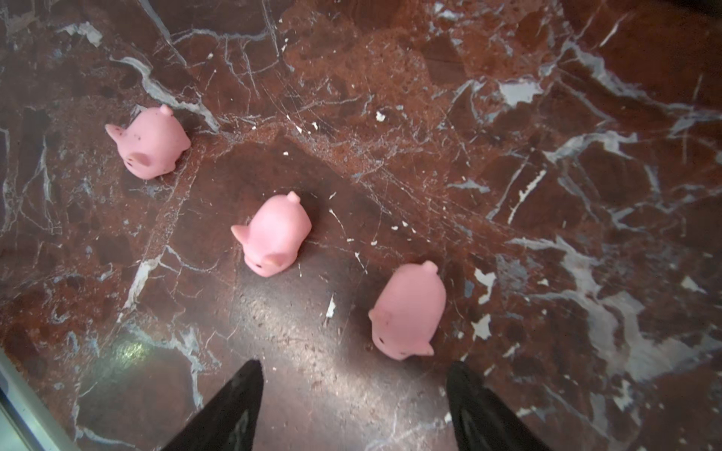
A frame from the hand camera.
Is the pink pig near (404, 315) skinnier than 6.1 centimetres?
=> yes
Moving the pink pig toward the small pig toy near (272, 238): is that a move to the left or to the right in this view?
=> left
width of the small pig toy more than 2.1 centimetres?
=> yes
On the screen, to get to the small pig toy, which vertical direction does the pink pig need to take?
=> up
